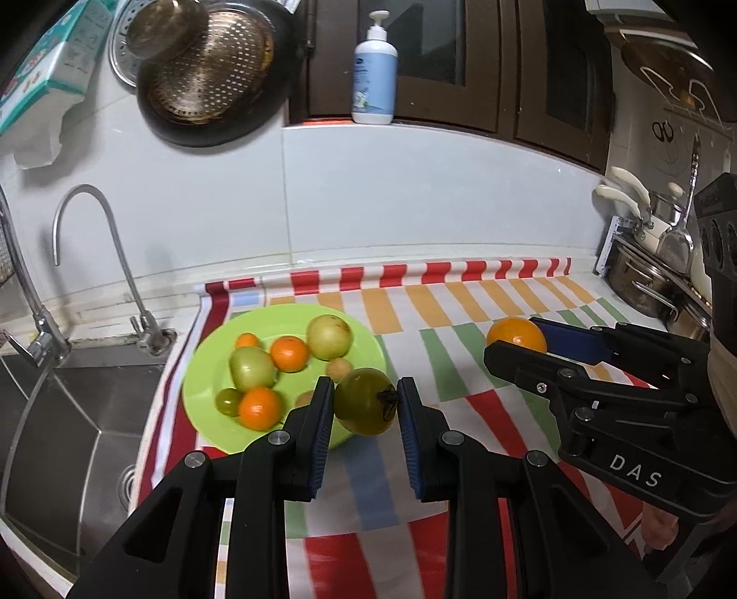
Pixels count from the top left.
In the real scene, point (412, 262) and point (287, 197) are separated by 9 inches, point to point.
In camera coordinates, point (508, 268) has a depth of 19 inches.
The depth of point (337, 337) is 11 inches.
